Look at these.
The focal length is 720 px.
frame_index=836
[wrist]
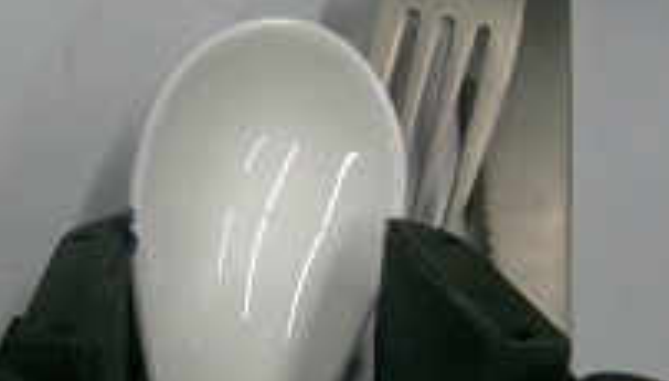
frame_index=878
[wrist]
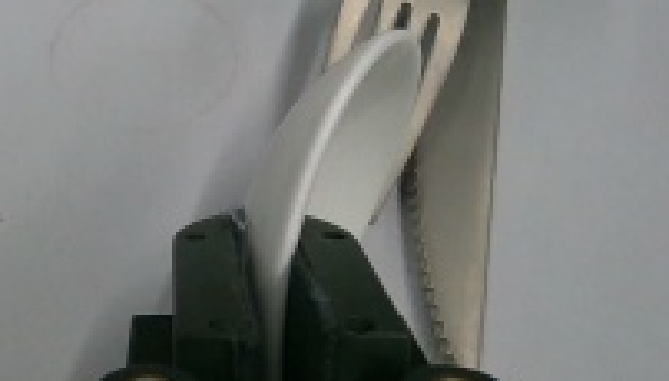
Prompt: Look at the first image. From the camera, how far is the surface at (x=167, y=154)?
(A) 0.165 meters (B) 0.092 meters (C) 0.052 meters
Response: B

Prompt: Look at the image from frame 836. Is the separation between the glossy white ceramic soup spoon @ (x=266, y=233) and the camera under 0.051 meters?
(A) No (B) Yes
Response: A

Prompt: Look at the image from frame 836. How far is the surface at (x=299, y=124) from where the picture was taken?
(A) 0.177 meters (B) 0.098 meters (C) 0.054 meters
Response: B

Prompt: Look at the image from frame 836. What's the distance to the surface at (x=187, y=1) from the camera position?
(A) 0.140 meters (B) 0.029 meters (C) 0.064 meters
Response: A

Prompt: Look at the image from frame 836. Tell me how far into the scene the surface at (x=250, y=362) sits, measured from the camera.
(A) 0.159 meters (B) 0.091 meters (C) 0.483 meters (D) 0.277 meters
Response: B

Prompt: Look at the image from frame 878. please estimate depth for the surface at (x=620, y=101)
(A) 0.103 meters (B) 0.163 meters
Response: B

